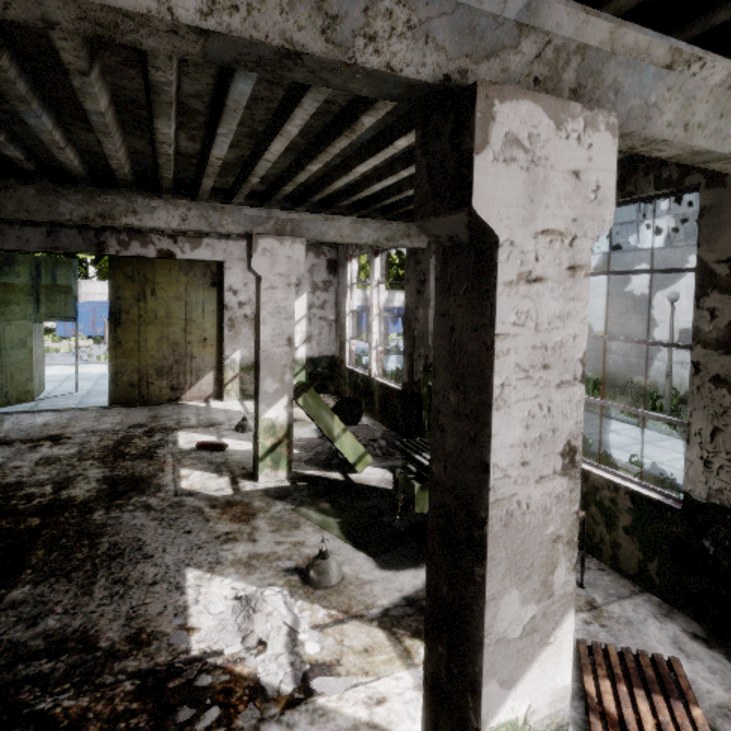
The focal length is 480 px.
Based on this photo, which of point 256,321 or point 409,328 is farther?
point 409,328

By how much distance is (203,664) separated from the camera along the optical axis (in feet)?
13.9

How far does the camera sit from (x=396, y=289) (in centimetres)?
4870

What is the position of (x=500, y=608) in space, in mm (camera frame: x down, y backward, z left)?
(1099, -2290, -623)

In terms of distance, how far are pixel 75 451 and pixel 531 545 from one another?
30.8 feet

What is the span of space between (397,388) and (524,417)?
8.48m

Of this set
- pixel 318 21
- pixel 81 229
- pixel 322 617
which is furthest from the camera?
pixel 81 229

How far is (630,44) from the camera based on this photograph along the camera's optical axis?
6.94 feet

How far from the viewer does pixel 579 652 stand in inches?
164

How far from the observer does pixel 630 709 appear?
3625 mm

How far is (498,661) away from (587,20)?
2.95 m

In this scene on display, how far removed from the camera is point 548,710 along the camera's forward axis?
8.19 ft

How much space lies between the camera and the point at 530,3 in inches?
73.6

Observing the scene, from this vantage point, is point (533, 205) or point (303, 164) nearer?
point (533, 205)

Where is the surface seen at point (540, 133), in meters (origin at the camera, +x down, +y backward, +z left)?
(-1.04, -2.02, -0.78)

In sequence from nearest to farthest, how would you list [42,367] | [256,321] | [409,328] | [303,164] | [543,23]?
[543,23] < [303,164] < [256,321] < [409,328] < [42,367]

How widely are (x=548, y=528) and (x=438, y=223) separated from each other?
156 centimetres

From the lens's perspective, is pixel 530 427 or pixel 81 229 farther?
pixel 81 229

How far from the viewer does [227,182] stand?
713cm

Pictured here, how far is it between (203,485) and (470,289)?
6787mm

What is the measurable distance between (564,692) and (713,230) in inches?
157

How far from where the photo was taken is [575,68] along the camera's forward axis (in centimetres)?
211

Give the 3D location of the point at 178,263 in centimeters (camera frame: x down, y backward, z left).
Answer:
(-279, -1306, 502)
